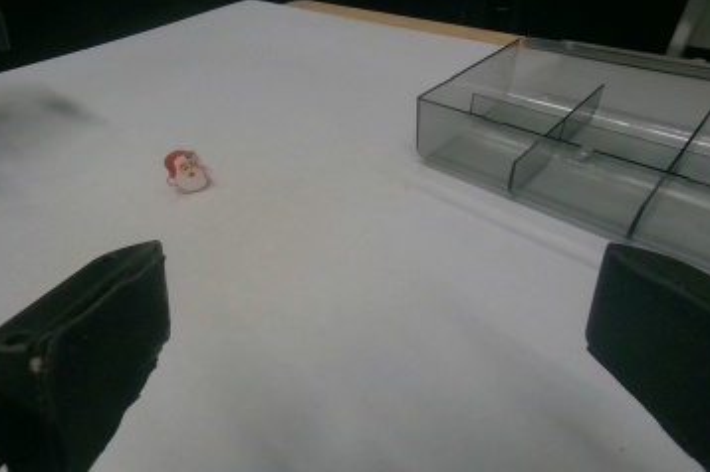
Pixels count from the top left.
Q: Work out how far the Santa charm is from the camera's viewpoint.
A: By my estimate, the Santa charm is 0.260 m from the camera.
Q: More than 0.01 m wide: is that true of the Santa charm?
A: Yes.
